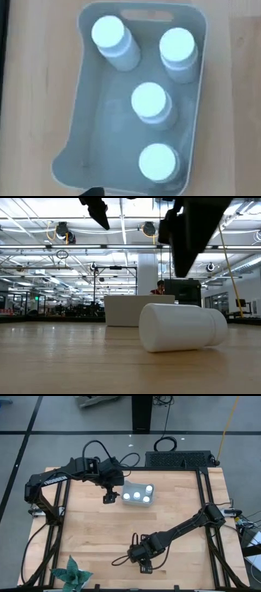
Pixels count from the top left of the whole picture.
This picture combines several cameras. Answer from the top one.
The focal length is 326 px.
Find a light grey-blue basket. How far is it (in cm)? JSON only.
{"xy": [106, 146], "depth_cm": 39.6}
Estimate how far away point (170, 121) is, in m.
0.368
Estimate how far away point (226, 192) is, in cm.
36.8
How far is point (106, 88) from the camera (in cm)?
40.6
